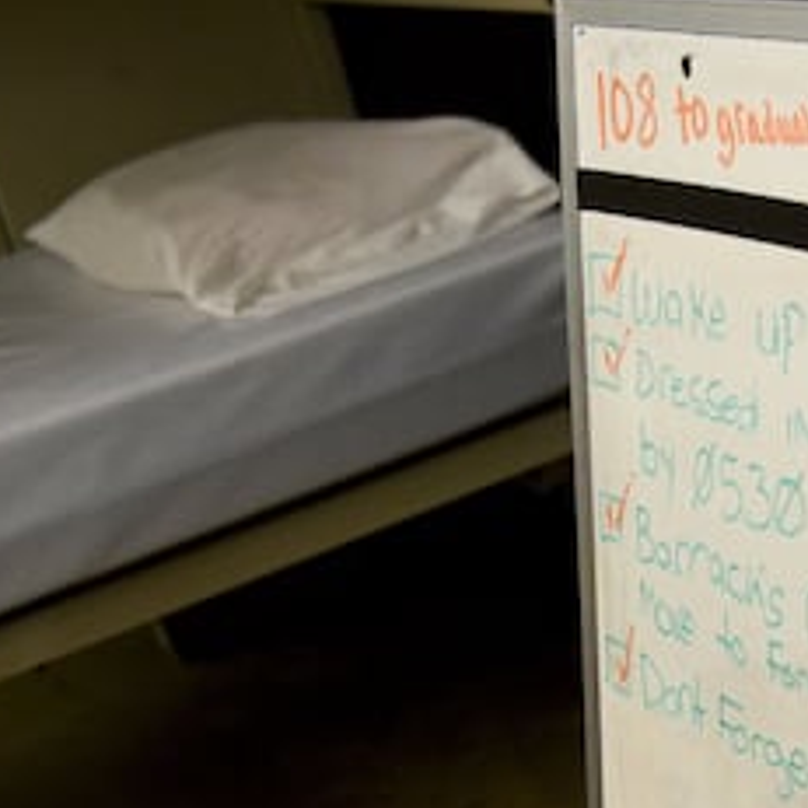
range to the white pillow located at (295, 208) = 2.45 m.
